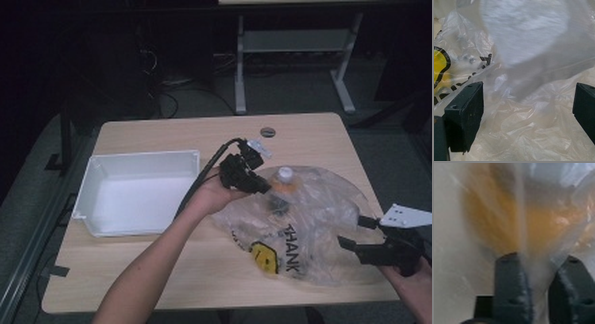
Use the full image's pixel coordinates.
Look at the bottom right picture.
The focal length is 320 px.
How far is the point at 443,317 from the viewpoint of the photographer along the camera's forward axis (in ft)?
0.73

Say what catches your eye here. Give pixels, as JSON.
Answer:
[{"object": "white-capped orange bottle", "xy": [550, 171]}]

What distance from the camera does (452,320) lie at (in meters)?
0.22

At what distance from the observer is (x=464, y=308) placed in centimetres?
22.7

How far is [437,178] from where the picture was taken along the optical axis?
26.2 cm

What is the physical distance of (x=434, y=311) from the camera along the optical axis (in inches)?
8.83

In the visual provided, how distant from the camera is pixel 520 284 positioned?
0.09 metres
